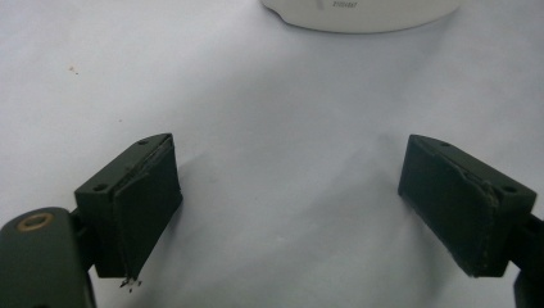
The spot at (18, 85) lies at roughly 0.12 m from the camera.
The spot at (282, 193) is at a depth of 0.10 m.
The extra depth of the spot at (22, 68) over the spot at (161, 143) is 0.04 m.
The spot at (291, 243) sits 0.10 m from the camera.
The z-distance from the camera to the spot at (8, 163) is 0.11 m.
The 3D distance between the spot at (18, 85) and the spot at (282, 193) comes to 0.13 m.
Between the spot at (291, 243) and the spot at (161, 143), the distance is 0.05 m.
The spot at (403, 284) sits 0.09 m from the camera.
